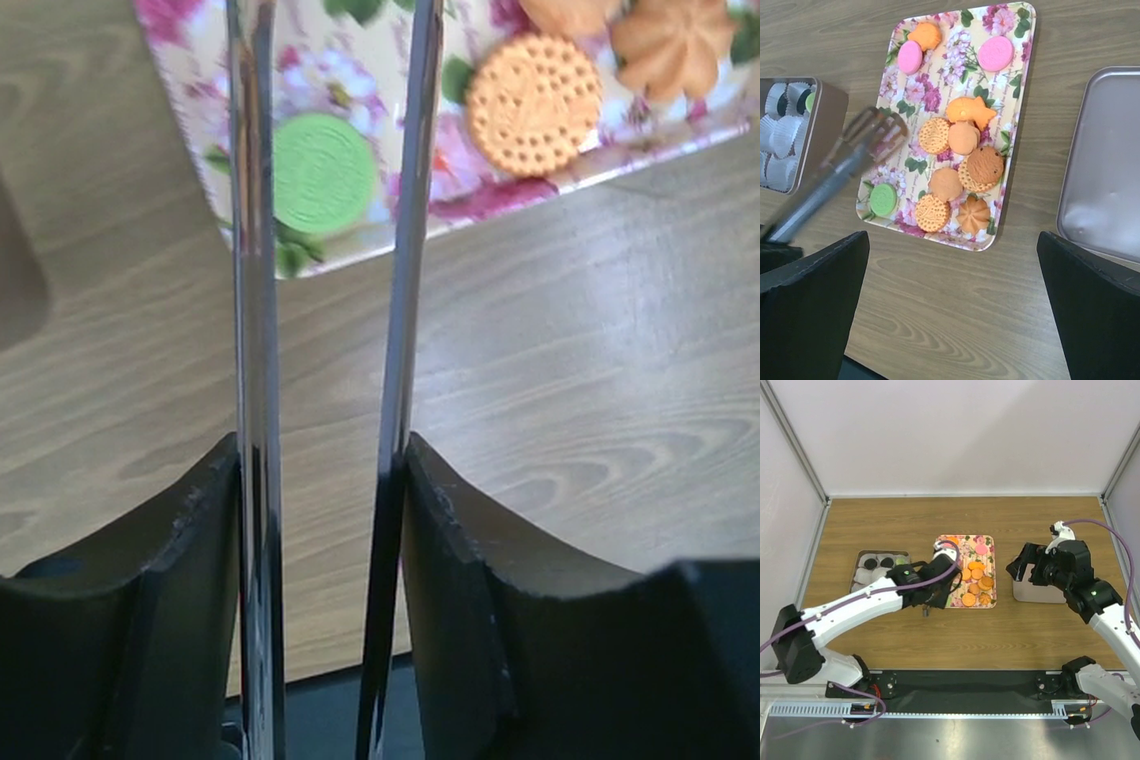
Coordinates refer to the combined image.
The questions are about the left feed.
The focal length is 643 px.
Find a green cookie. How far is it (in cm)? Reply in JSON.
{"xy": [323, 174], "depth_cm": 24.2}
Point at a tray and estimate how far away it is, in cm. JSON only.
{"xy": [471, 176], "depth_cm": 24.7}
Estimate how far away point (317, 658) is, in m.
0.323
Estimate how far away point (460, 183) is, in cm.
24.8
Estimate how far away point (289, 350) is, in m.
0.276
